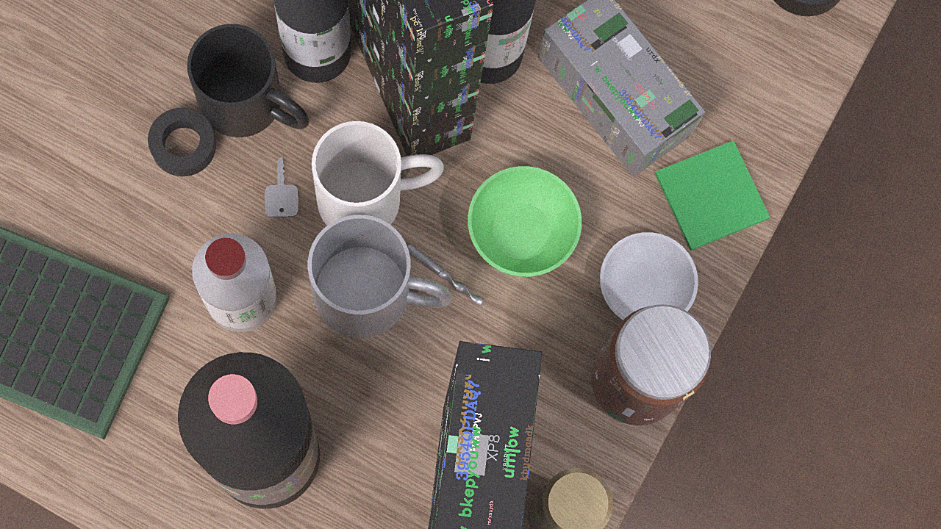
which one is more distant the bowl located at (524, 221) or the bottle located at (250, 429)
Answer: The bowl.
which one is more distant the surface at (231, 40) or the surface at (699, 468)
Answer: The surface at (699, 468).
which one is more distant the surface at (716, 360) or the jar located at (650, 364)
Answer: The surface at (716, 360).
